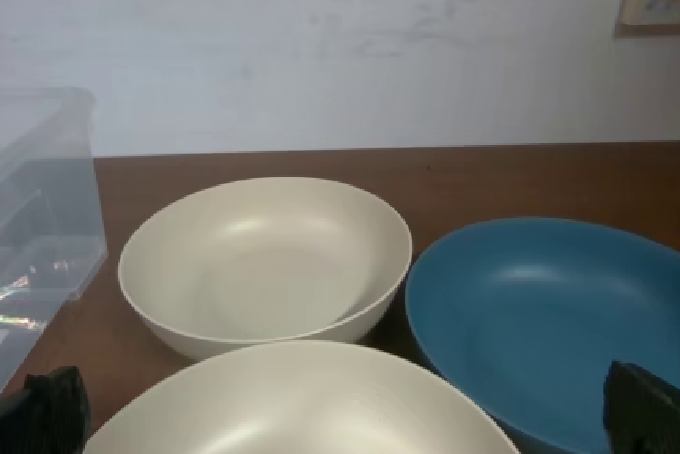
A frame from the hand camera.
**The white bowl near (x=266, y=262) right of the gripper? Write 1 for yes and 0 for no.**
0

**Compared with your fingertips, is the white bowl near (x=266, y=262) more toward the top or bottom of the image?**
Top

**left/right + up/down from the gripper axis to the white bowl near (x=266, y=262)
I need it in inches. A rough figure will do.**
Left: 2 inches, down: 6 inches

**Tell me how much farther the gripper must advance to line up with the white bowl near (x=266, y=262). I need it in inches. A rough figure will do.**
Roughly 11 inches

